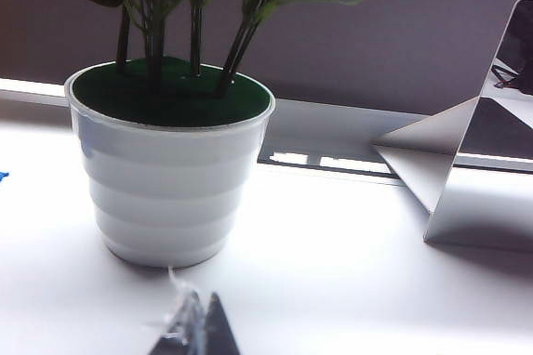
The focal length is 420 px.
lateral correction for the white ribbed pot located at x=166, y=183: left: 4.5 cm
the white ribbed pot located at x=166, y=183 approach depth from fingertips: 17.4 cm
